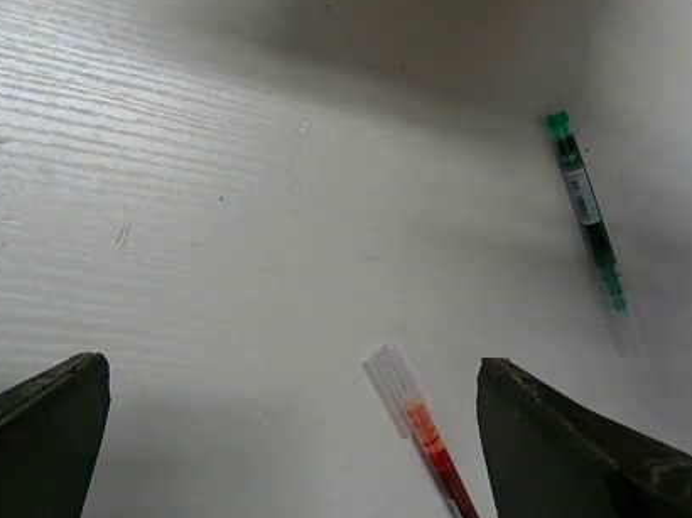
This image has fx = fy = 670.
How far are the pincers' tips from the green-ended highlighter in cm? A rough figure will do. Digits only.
24
